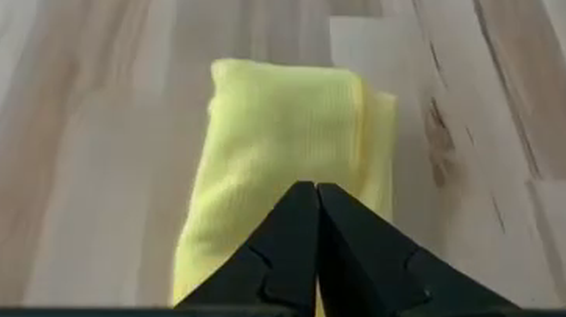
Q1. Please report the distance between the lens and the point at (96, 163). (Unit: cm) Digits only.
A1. 23.6

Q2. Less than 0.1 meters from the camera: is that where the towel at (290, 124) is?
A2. no

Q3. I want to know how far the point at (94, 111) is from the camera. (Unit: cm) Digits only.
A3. 24.9

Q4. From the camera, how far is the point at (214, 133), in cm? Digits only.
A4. 21.3

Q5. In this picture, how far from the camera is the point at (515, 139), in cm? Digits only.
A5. 25.5

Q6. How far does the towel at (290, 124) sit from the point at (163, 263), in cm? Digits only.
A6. 7.9

